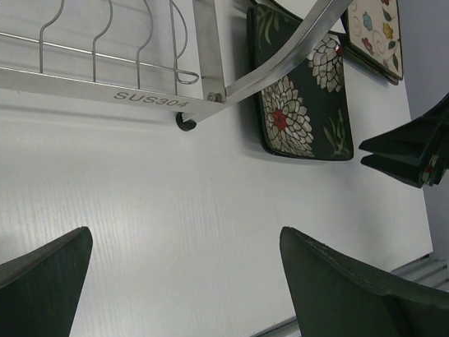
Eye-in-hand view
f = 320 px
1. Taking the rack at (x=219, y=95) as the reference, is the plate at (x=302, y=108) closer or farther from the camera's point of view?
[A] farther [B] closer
[A]
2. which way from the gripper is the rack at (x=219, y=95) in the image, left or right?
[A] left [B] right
[B]
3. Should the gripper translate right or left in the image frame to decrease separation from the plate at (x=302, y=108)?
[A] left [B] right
[B]
